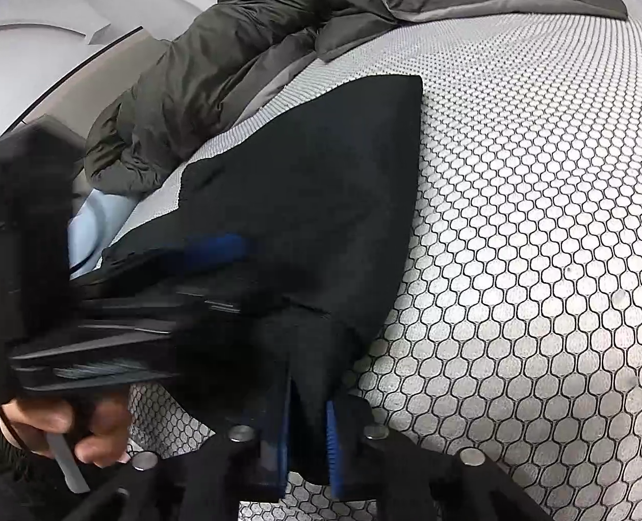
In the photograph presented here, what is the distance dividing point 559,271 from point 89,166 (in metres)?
1.056

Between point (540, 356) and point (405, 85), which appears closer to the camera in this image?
point (540, 356)

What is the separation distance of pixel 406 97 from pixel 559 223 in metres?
0.156

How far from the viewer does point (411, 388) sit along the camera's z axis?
0.124m

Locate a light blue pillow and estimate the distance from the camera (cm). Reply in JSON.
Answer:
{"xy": [92, 230], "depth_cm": 74.9}

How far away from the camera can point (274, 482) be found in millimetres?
59

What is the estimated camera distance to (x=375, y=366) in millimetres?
141

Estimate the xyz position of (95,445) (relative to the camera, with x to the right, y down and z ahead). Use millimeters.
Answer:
(-121, 97, 114)

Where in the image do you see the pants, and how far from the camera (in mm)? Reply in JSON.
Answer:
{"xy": [316, 210], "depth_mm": 191}

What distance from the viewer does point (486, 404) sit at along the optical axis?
10.2cm

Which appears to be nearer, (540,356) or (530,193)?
(540,356)

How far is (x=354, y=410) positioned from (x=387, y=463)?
0.028 meters

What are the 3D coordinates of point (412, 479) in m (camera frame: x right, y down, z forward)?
(0.022, 0.049, 0.057)

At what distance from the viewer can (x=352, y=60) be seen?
0.479 metres

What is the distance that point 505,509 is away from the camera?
4.5cm

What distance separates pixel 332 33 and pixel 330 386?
693mm

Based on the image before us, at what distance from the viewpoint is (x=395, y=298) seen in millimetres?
157

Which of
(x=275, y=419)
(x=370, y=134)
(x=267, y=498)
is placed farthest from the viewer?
(x=370, y=134)

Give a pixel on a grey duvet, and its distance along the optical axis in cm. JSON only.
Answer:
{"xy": [250, 47], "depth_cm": 62.9}

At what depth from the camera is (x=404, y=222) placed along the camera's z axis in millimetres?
167
